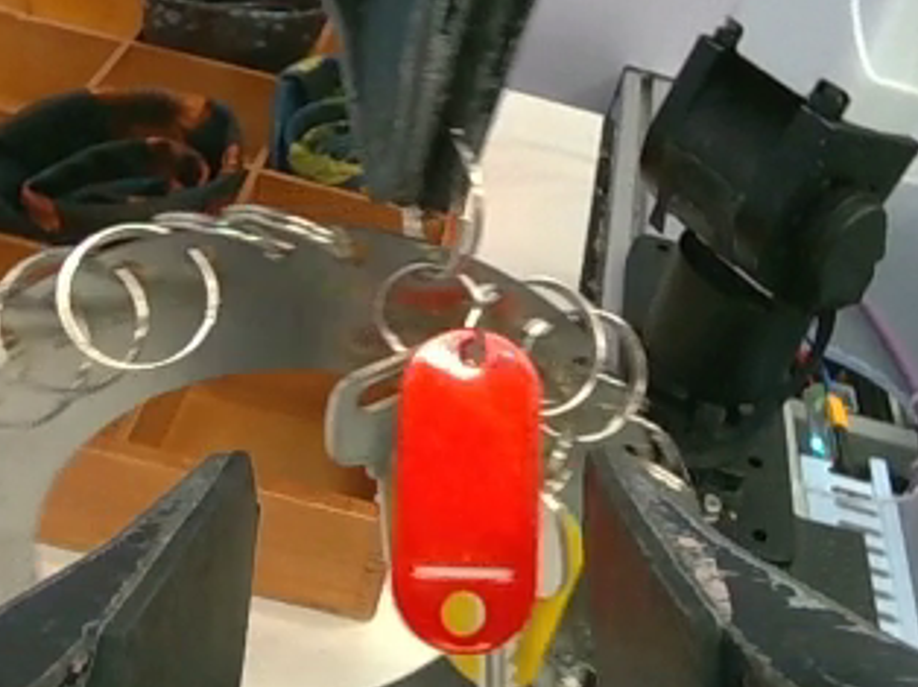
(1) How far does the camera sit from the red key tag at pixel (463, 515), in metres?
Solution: About 0.165 m.
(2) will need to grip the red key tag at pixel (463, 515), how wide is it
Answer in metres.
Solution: About 0.021 m.
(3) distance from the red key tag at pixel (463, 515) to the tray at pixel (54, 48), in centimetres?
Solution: About 44.9 cm.
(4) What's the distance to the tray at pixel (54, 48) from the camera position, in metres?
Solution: About 0.542 m.
